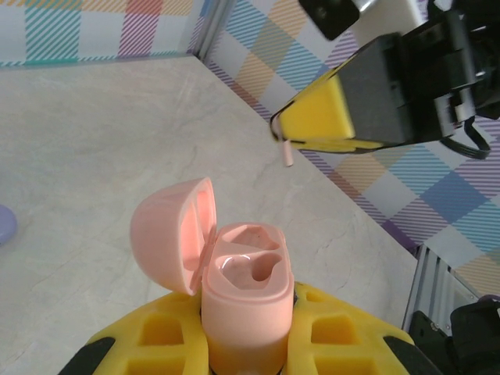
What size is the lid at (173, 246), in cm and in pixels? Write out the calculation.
True span ≈ 2.7 cm
Endpoints: (173, 185), (173, 290)
Apparent span = 290 − 185 = 105 px
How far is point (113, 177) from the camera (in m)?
0.424
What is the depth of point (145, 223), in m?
0.072
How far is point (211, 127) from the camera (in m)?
0.608
